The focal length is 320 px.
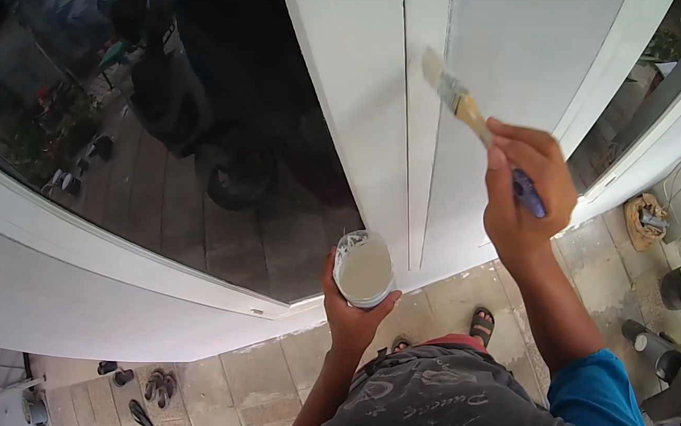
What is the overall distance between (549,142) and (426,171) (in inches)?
12.32

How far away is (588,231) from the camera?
56.80 inches

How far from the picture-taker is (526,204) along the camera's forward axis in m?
0.212

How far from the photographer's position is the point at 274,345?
1.570 m

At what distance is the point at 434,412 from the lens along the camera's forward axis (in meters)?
0.248

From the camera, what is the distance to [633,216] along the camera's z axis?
1291 millimetres

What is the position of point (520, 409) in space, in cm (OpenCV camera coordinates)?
(15.8, 17.9, 21.6)

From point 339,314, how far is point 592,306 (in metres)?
1.605

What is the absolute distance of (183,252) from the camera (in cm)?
189.4

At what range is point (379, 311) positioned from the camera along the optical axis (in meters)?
0.429

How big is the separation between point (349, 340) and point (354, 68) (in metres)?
0.354

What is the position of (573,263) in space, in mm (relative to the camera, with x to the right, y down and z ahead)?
(1253, 256, 1384)

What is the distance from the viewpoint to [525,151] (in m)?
0.197

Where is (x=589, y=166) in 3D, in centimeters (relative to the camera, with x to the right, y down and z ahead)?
(150.7, -33.6, 152.5)

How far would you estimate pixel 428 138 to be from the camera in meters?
0.421

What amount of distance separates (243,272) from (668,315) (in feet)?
8.577
